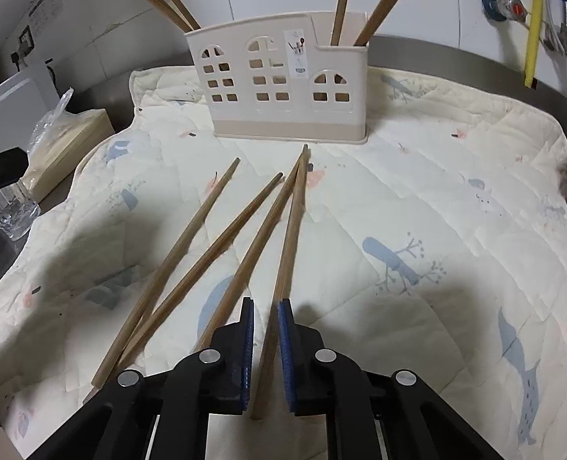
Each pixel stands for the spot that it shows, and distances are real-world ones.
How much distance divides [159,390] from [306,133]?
268 millimetres

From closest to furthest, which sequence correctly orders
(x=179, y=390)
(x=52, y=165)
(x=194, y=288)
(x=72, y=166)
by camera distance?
(x=179, y=390) < (x=194, y=288) < (x=52, y=165) < (x=72, y=166)

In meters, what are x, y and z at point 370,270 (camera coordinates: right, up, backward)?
(0.055, -0.025, -0.158)

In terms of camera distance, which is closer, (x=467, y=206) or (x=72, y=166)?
(x=467, y=206)

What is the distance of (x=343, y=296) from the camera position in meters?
0.147

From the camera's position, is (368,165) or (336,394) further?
(368,165)

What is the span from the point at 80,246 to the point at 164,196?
10.2 cm

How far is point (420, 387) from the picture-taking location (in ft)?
0.197

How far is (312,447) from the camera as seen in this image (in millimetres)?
91

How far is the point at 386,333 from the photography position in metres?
0.127

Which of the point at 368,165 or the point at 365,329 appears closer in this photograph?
the point at 365,329

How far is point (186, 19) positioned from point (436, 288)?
1.083 feet

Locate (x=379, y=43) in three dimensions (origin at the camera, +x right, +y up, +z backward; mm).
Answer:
(131, 244, -264)

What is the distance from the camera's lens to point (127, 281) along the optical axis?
0.559 ft

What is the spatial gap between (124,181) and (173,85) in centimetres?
19.6

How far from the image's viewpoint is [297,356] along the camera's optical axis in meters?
0.081

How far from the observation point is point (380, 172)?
0.748 ft

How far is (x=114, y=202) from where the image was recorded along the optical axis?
24.5 cm

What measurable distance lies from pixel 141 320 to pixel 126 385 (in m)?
0.102

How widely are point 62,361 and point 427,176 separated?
344 millimetres

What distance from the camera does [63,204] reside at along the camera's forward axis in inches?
10.13

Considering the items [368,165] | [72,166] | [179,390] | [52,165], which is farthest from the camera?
[72,166]

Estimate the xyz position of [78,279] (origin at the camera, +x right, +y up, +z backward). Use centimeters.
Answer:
(-17.7, -4.2, -17.5)
